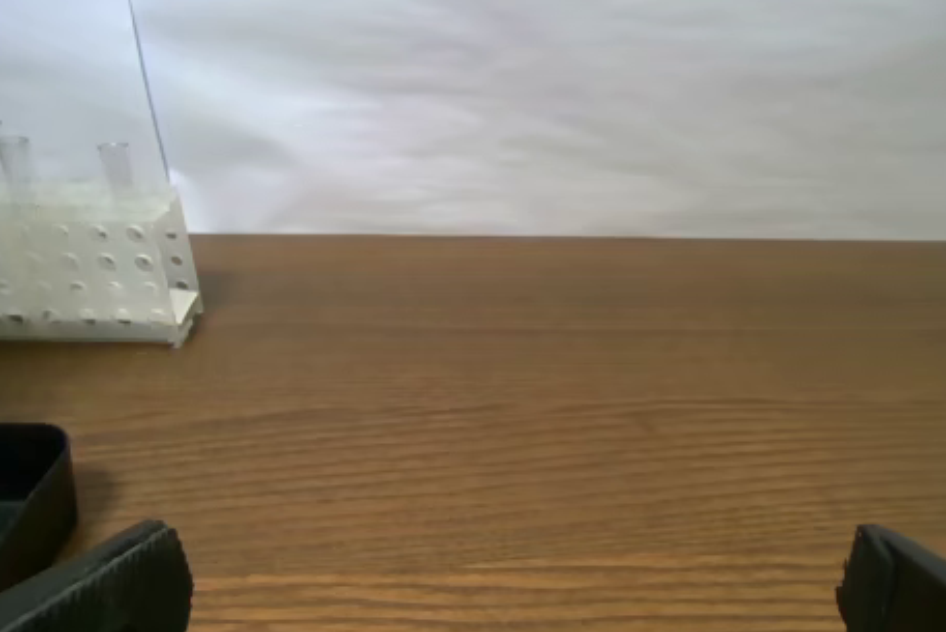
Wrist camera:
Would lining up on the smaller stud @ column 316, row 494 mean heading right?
Can't see any smaller stud
